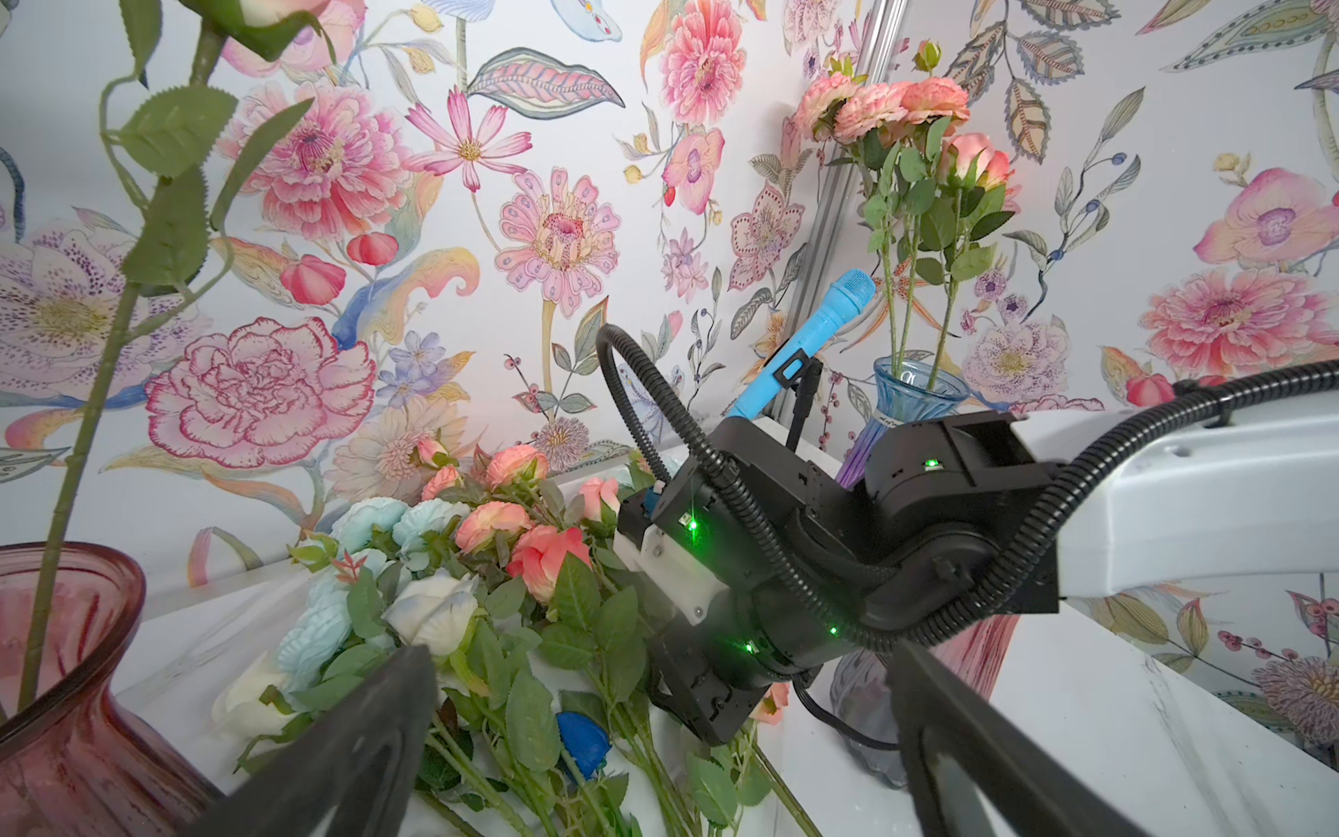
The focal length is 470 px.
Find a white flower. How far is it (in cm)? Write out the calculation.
Position in the image: (434, 605)
Opposite edges: (402, 591), (468, 622)
Size in the image = √((468 - 402)² + (622 - 591)²) = 73 px
Actual size ≈ 5.1 cm
Depth = focal length × actual size / size in the image = 470 × 5.1 / 73 = 32.8 cm
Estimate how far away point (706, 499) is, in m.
0.222
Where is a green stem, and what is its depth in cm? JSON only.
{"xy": [778, 782], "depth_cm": 33.6}
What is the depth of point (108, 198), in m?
0.306
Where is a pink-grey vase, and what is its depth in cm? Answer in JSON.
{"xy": [114, 797], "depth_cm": 18.7}
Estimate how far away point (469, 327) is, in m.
0.491
